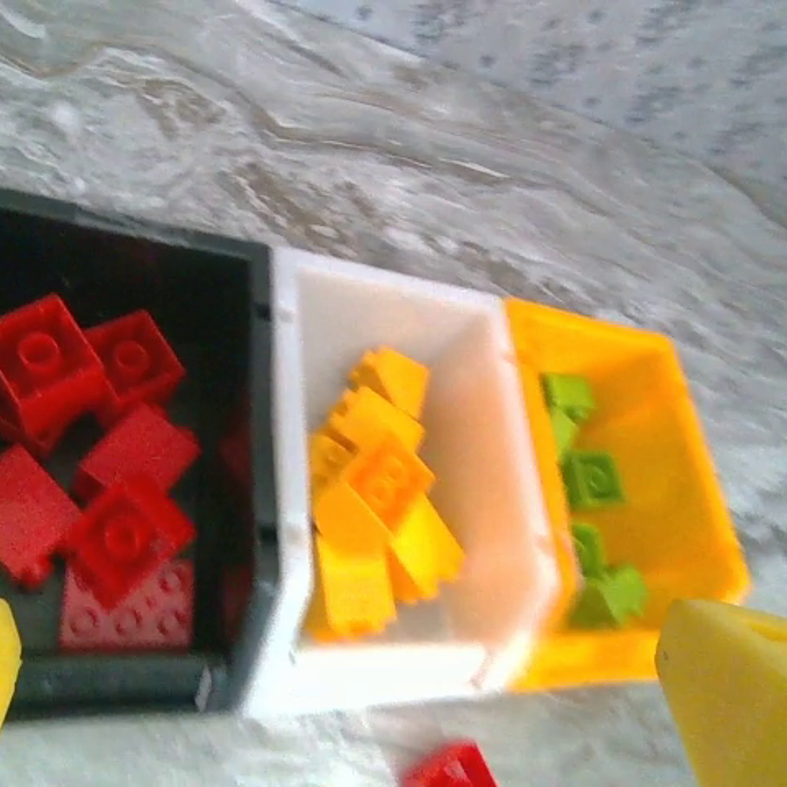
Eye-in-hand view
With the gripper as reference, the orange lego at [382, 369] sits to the right.
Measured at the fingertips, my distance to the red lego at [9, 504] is 18.1 centimeters.
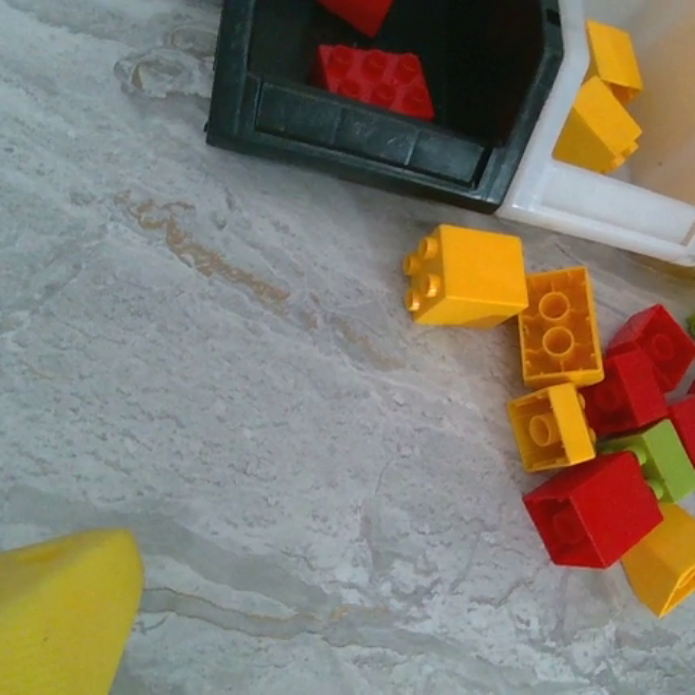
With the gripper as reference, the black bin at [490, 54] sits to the right.
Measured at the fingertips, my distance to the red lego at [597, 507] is 14.6 centimeters.
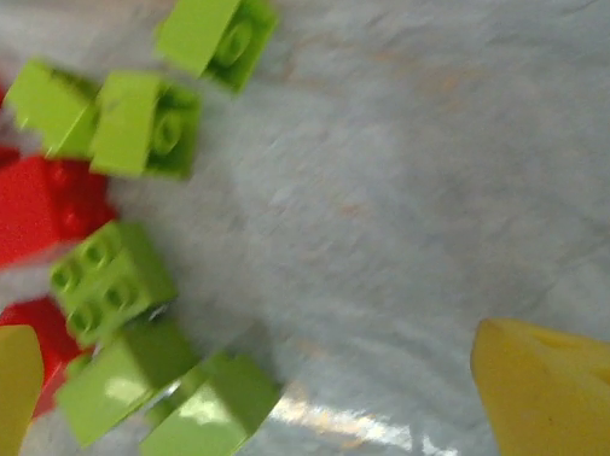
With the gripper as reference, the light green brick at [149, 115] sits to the left.
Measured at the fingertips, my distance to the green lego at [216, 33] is 8.8 centimeters.
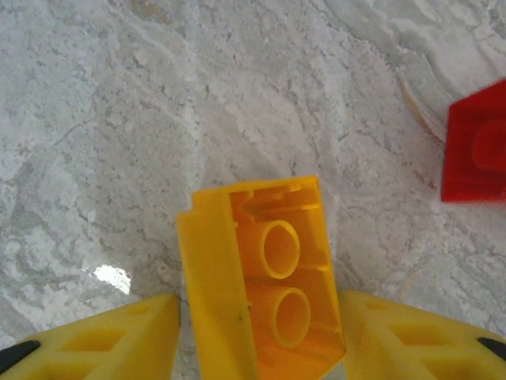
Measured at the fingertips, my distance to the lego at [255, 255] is 3.1 centimeters.
